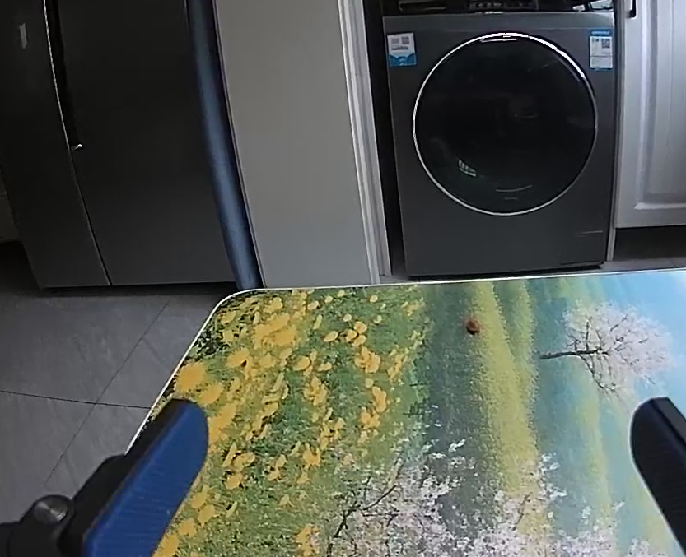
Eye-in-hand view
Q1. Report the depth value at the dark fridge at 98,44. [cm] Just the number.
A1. 121.2

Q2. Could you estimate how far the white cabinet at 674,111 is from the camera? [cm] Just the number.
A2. 111.2

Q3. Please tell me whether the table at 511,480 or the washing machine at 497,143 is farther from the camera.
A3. washing machine

